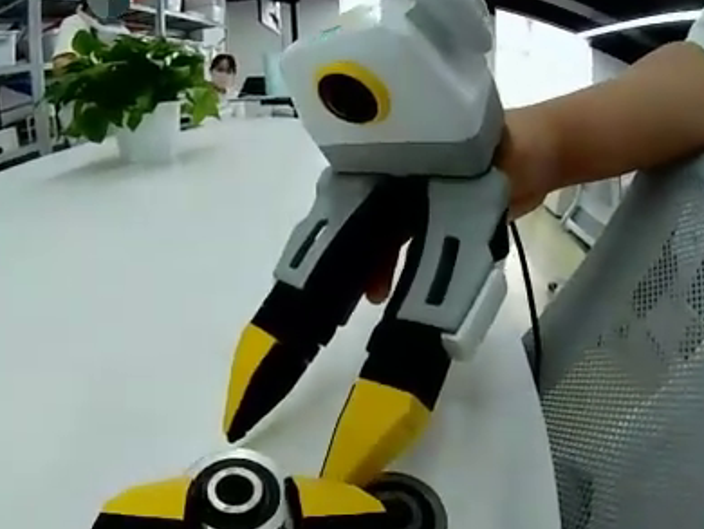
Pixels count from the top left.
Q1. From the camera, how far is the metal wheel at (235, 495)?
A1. ~11.0 cm

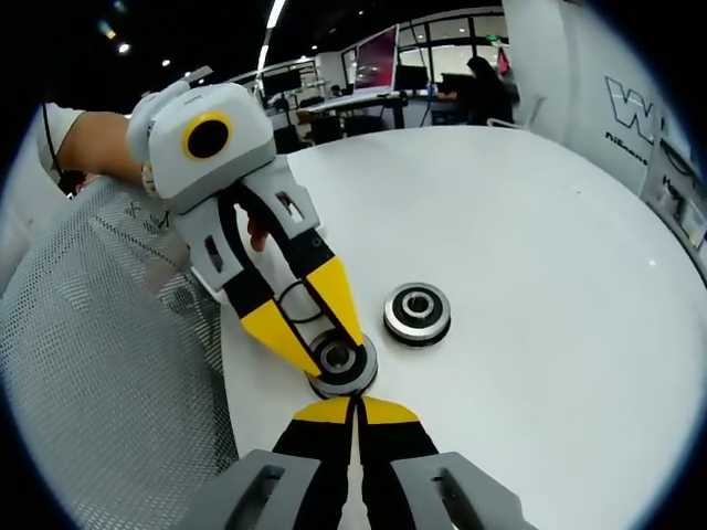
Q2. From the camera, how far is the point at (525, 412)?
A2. ~9.8 cm

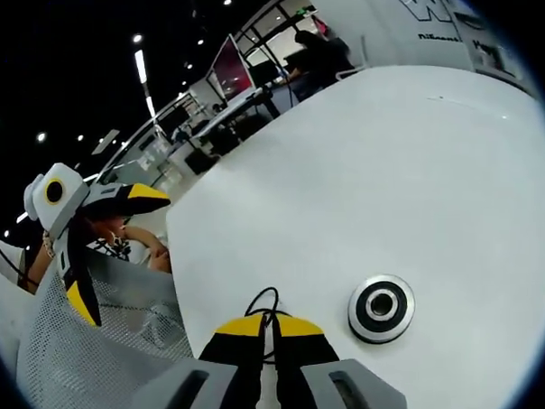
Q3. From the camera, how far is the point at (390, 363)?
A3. ~6.7 cm

